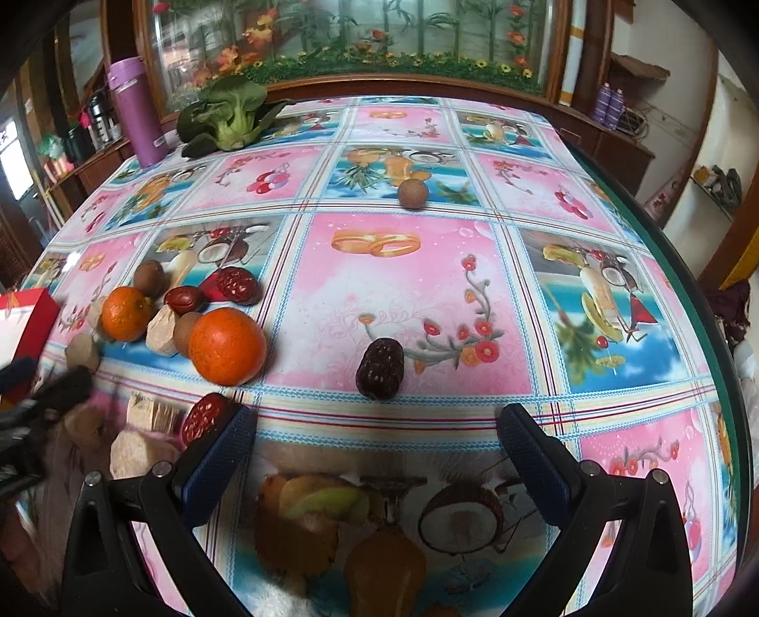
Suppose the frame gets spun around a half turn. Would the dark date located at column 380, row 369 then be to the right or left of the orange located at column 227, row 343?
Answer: left
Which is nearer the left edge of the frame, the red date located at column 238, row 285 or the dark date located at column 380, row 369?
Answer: the red date
